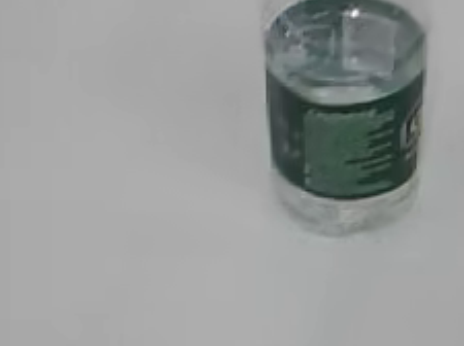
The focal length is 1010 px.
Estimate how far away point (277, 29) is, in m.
0.338
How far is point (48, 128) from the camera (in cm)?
44.1
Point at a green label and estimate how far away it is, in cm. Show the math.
Position in the image: (341, 153)
Opposite edges: (273, 135), (419, 135)
Span in pixels = 419 − 273 = 146 px
Physical span ≈ 5.4 cm
Depth = focal length × physical span / span in pixels = 1010 × 5.4 / 146 = 37.4 cm
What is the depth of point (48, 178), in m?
0.425
